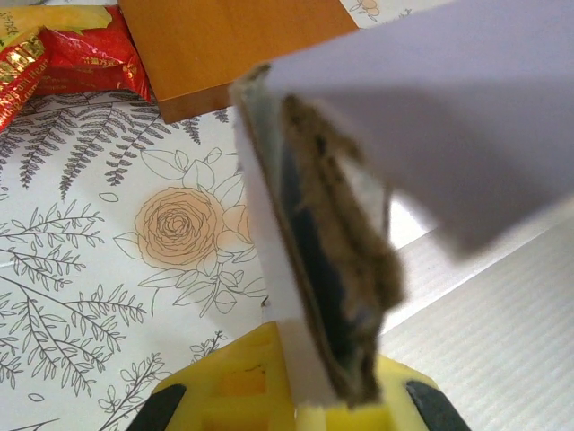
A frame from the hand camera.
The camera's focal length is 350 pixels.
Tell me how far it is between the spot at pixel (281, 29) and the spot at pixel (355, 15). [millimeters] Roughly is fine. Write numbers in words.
sixty-seven millimetres
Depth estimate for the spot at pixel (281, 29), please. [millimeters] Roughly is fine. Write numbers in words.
one hundred ninety-two millimetres
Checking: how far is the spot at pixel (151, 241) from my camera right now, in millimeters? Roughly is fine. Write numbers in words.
one hundred fifty-eight millimetres
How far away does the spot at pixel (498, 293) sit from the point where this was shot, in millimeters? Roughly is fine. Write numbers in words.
one hundred sixty millimetres
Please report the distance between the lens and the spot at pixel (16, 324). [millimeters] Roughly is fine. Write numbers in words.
one hundred thirty-nine millimetres
